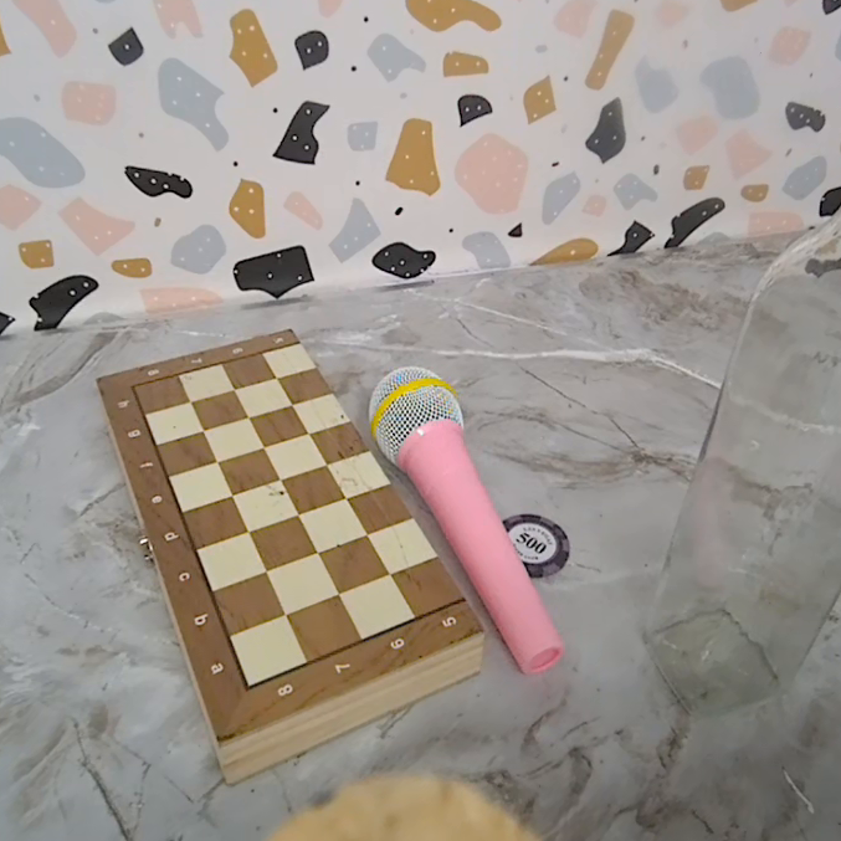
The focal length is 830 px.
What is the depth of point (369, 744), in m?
0.357
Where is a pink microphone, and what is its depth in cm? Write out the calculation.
Pixel: (419, 424)
Edge pixels: (394, 370), (525, 671)
Apparent span = sqrt((525 - 394)^2 + (671 - 370)^2) = 328 px
True span: about 16.6 cm
Depth = focal length * true span / apparent span = 830 * 16.6 / 328 = 42.0 cm
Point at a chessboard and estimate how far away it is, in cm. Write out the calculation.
Pixel: (328, 625)
Edge pixels: (161, 582), (400, 499)
Apparent span = sqrt((400 - 161)^2 + (582 - 499)^2) = 253 px
True span: about 11.8 cm
Depth = focal length * true span / apparent span = 830 * 11.8 / 253 = 38.7 cm
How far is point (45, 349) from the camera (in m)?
0.543
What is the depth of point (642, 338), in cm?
57.6
